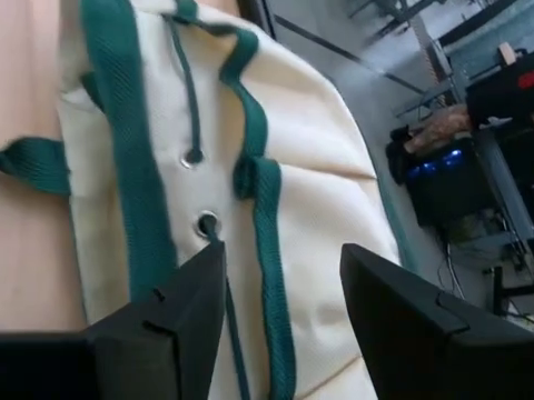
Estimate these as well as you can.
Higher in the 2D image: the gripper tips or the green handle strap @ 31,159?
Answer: The green handle strap @ 31,159 is higher in the 2D image.
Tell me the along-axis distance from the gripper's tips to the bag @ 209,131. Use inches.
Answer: Looking down the gripper's axis, the fingertips are behind the bag by 2.4 inches.
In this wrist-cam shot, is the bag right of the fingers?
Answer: no
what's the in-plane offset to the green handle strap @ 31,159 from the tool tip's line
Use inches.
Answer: The planar move that aligns the end effector with the green handle strap @ 31,159 is 4.1 inches left and 0.7 inches up.
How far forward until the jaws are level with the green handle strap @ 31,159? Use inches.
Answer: Along the tool axis, the green handle strap @ 31,159 sits beyond the tool tip by 2.0 inches.
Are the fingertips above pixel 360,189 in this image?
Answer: No.
